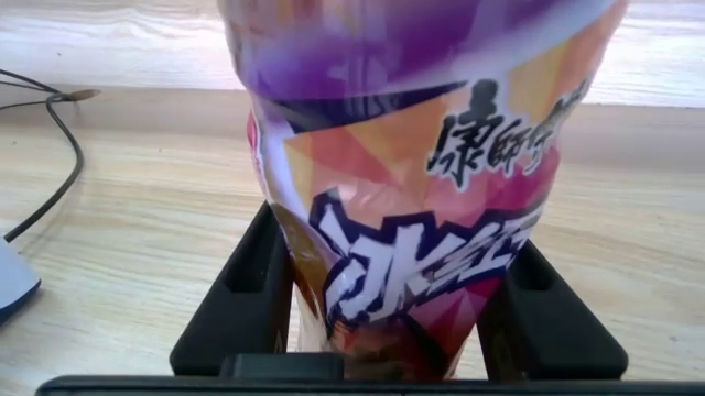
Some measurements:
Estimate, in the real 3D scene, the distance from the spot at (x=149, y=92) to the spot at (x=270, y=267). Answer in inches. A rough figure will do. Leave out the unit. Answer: 20
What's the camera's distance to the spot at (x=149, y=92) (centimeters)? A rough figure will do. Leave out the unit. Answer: 48
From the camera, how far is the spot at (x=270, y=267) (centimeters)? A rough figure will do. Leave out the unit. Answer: 9
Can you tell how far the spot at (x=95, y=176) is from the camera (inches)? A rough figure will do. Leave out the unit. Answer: 12
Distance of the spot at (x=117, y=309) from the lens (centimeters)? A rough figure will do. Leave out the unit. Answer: 19
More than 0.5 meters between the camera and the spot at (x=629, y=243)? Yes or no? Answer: No
